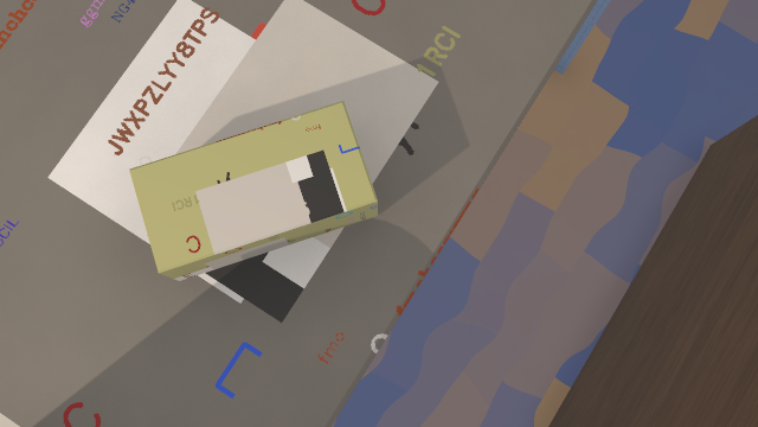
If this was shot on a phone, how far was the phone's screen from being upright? 80 degrees
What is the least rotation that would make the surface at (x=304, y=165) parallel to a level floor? 0 degrees
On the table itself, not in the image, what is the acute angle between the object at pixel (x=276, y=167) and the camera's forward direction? 72 degrees
